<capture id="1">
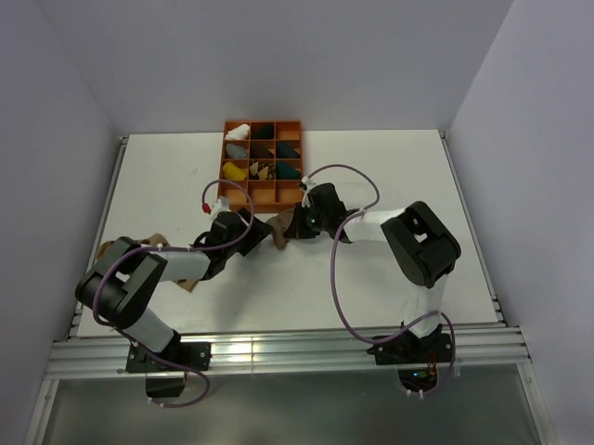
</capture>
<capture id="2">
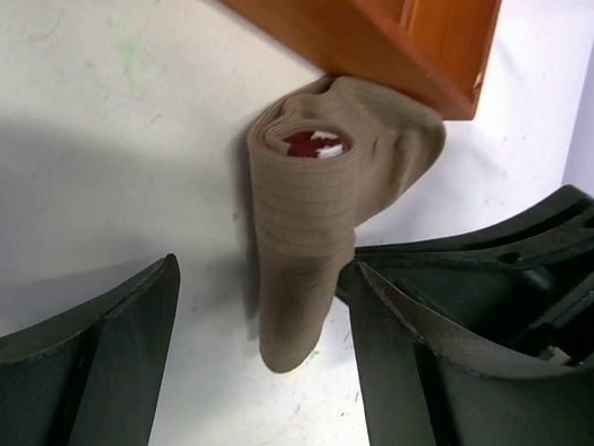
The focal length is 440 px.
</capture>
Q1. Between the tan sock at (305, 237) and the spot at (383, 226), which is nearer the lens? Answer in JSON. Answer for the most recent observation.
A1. {"estimate": "tan sock at (305, 237)"}

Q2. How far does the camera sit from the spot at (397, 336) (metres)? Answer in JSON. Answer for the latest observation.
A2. {"estimate_m": 0.092}

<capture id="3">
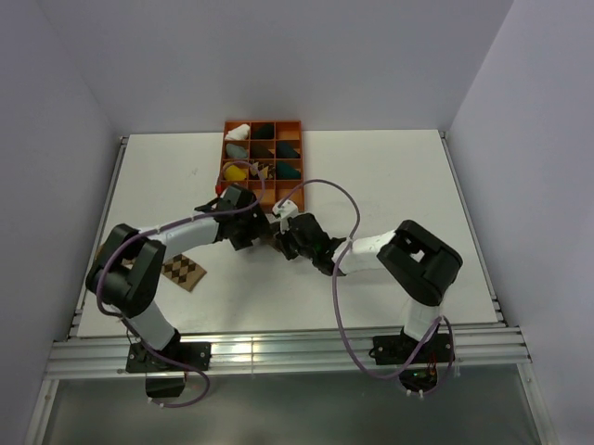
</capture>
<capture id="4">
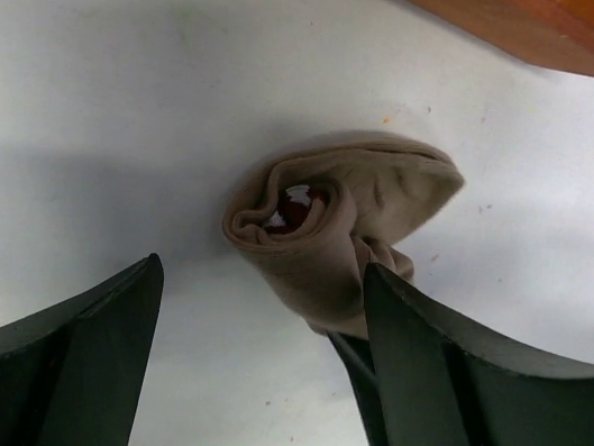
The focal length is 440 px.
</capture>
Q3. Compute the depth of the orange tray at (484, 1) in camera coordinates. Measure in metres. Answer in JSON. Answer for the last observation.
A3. {"estimate_m": 0.127}

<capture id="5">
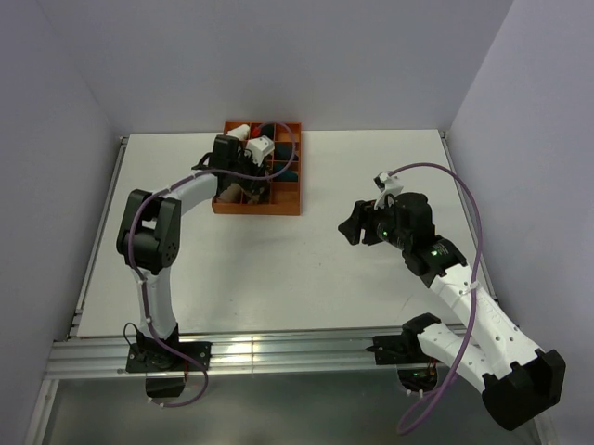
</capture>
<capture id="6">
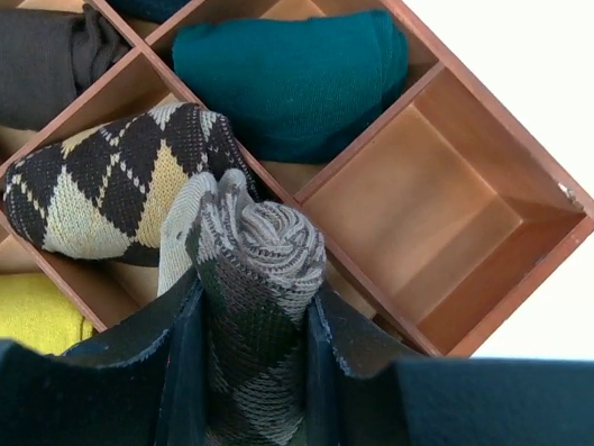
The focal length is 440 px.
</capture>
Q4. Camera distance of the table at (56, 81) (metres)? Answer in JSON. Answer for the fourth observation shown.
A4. {"estimate_m": 0.120}

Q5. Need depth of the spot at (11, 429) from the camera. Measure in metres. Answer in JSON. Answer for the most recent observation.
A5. {"estimate_m": 0.035}

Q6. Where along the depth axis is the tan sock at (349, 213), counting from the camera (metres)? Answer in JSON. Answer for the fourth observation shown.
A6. {"estimate_m": 0.161}

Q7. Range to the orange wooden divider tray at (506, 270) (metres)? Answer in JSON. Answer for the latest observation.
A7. {"estimate_m": 0.183}

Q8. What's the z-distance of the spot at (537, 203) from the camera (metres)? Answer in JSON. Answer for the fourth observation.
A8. {"estimate_m": 0.265}

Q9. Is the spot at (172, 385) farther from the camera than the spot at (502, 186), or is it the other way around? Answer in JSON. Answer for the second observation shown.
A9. {"estimate": "spot at (502, 186)"}

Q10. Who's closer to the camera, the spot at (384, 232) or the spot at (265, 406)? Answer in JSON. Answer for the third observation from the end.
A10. {"estimate": "spot at (384, 232)"}

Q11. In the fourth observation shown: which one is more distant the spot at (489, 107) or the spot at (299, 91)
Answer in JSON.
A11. {"estimate": "spot at (489, 107)"}

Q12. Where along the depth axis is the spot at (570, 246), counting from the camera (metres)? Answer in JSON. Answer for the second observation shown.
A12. {"estimate_m": 0.168}

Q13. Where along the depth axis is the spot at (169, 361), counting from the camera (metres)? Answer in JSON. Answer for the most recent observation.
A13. {"estimate_m": 0.074}

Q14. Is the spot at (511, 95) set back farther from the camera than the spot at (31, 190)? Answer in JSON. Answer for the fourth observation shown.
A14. {"estimate": true}

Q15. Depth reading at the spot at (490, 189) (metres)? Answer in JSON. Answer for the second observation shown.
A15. {"estimate_m": 0.409}

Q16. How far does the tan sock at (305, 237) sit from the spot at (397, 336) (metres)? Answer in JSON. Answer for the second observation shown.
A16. {"estimate_m": 0.079}

